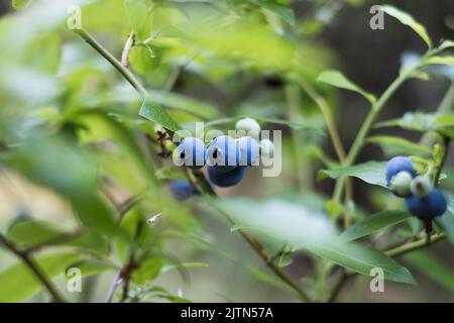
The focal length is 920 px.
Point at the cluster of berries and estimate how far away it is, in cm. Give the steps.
Pixel: (225, 153)
Opposite edges: (176, 163), (272, 144)
Size in the image = sqrt((272 - 176)**2 + (163 - 144)**2) = 98 px
Actual size ~ 2.6 cm
Distance from the camera = focal length * actual size / size in the image = 920 * 2.6 / 98 = 24.4 cm
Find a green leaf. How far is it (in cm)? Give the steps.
Pixel: (309, 233)
Opposite edges: (212, 201), (414, 280)
Size in the image = sqrt((414 - 212)**2 + (280 - 201)**2) = 217 px
Actual size ~ 4.5 cm
Distance from the camera = focal length * actual size / size in the image = 920 * 4.5 / 217 = 19.1 cm
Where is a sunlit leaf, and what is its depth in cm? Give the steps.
Pixel: (359, 172)
Opposite edges: (318, 174), (384, 173)
Size in the image = sqrt((384 - 318)**2 + (174 - 173)**2) = 66 px
Actual size ~ 1.8 cm
Distance from the camera = focal length * actual size / size in the image = 920 * 1.8 / 66 = 25.1 cm
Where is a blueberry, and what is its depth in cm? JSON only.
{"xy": [427, 205], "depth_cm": 22.8}
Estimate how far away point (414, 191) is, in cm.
22.9
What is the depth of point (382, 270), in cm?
24.5
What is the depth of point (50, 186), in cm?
16.6
